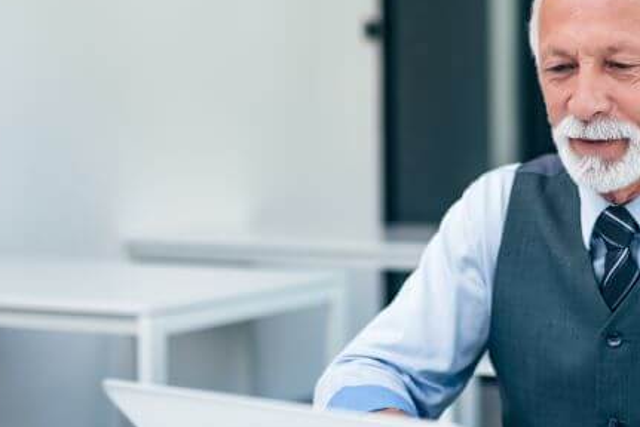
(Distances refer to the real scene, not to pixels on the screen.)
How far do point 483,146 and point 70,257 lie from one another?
6.16ft

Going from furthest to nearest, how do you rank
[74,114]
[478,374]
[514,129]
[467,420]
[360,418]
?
[514,129] → [74,114] → [467,420] → [478,374] → [360,418]

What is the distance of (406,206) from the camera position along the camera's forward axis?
18.5ft

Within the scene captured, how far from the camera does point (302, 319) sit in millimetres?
5292

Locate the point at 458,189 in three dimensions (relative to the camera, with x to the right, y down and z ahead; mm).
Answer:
(563, -99, 5446)

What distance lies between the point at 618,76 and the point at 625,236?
195 mm

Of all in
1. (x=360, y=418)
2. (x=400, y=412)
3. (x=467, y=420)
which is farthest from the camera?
(x=467, y=420)

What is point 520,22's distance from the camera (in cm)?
527

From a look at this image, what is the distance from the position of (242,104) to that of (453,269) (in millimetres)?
3315

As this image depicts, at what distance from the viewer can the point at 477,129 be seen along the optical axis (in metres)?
5.39

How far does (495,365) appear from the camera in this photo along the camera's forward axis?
1.66m

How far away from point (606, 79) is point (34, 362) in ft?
9.16

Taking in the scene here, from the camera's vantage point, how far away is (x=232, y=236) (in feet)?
14.4

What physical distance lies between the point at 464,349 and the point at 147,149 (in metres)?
2.92

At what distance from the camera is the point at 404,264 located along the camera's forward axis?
3.82m

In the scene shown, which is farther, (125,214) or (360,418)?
(125,214)

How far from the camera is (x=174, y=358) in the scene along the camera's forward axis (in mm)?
4641

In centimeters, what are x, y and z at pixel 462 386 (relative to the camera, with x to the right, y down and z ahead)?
(19, 23, 174)

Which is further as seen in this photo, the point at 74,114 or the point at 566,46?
the point at 74,114

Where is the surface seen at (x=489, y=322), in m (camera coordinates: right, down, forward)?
(0.22, 0.14, 1.71)

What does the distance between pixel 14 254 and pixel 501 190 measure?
8.21ft

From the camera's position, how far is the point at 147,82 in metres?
4.48

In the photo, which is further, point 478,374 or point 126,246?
point 126,246
